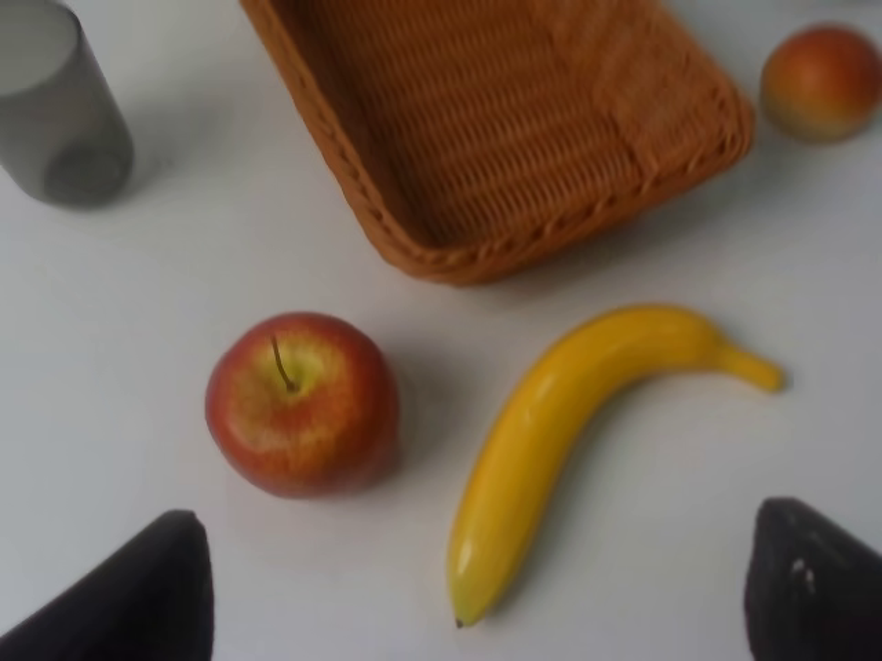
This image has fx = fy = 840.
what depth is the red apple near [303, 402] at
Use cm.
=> ~35.5 cm
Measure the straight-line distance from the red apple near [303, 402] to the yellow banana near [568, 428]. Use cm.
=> ~12.2 cm
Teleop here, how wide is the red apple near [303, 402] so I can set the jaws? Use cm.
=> ~8.2 cm
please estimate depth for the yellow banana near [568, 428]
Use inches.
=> ~15.2 in
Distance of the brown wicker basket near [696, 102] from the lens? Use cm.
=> ~45.3 cm
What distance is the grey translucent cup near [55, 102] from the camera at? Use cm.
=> ~40.6 cm
